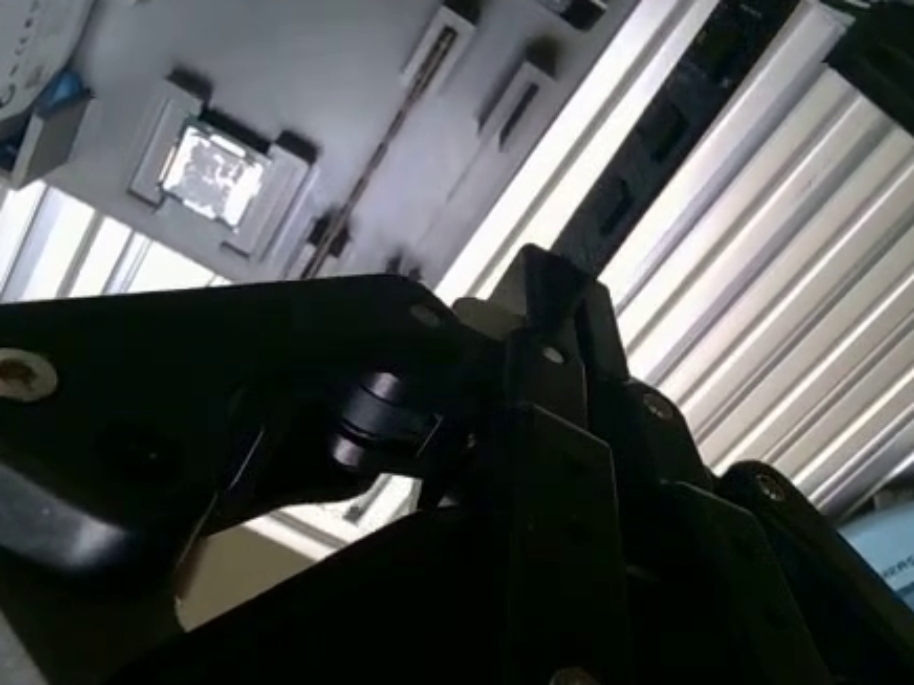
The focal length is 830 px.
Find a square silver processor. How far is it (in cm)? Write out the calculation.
Position in the image: (212, 174)
Endpoints: (170, 153), (255, 196)
Size in the image = sqrt((255 - 170)^2 + (196 - 153)^2) = 95 px
Physical size ≈ 3.6 cm
Depth = focal length * physical size / size in the image = 830 * 3.6 / 95 = 31.5 cm
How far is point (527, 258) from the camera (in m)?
0.150
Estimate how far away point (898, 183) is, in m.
0.354
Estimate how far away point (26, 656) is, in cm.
6.0
